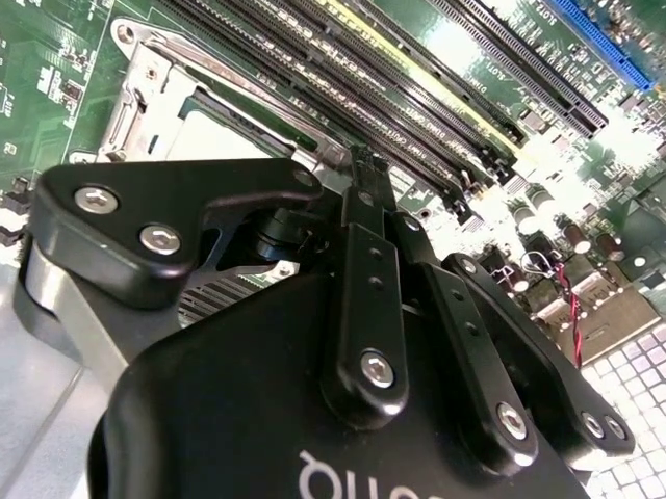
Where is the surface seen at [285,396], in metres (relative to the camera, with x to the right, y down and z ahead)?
(-0.007, 0.023, 0.065)

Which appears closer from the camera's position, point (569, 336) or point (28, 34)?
point (28, 34)

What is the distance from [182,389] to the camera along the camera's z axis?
58 millimetres

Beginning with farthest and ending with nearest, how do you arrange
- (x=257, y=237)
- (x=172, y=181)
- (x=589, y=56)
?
(x=589, y=56) > (x=257, y=237) > (x=172, y=181)

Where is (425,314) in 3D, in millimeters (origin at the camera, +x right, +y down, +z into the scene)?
(23, 16, 100)

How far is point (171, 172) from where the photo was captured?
0.09 metres

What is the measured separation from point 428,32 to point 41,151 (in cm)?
15.4

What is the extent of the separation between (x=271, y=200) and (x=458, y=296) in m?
0.05

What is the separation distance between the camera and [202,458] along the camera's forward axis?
0.169 feet

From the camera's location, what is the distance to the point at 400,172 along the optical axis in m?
0.16

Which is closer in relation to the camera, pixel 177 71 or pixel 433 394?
pixel 433 394

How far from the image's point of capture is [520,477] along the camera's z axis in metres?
0.07

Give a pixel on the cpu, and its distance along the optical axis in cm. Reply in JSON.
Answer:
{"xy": [213, 140], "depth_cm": 15.0}

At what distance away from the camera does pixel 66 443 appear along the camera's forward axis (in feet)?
0.51

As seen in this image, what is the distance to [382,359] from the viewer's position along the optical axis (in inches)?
2.81

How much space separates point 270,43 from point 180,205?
77 millimetres

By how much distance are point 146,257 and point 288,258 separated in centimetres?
5.1

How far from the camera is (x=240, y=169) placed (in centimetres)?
10.6
